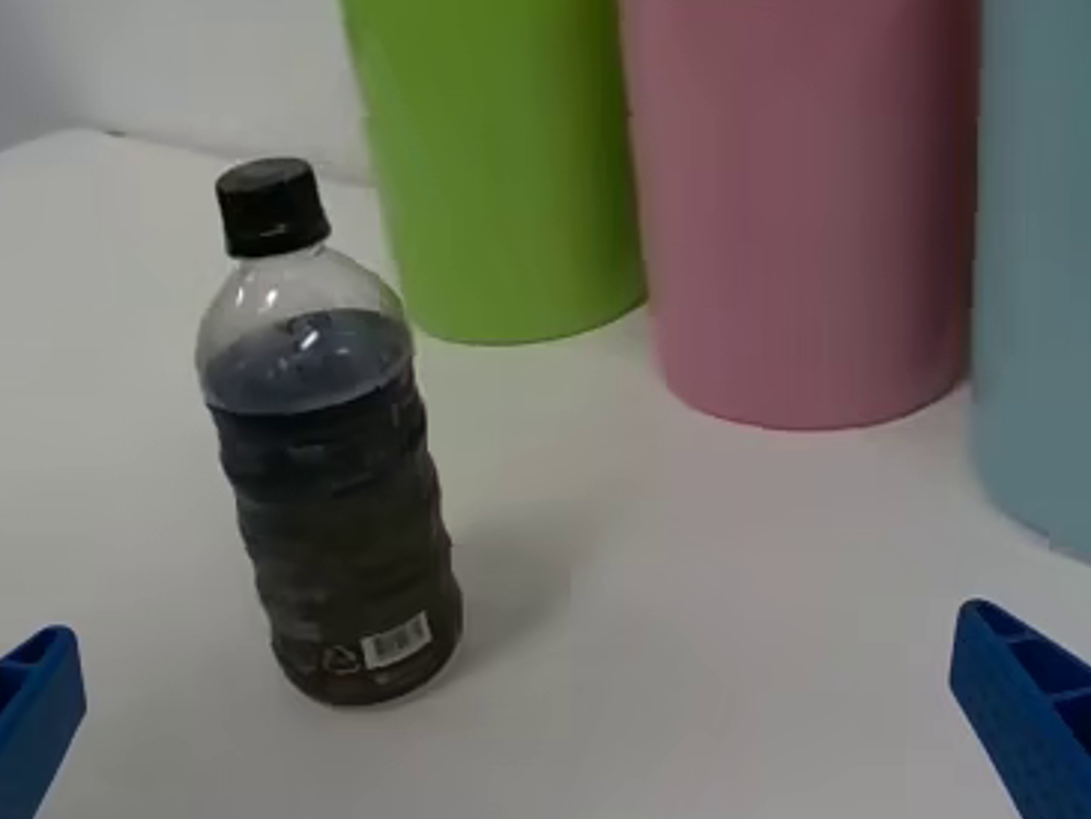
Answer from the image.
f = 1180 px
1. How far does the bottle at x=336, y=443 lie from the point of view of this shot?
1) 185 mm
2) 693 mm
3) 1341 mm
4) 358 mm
4
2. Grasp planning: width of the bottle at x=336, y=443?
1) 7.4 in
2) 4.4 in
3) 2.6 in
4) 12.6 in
3
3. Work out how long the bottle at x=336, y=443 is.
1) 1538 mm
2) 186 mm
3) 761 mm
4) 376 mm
2
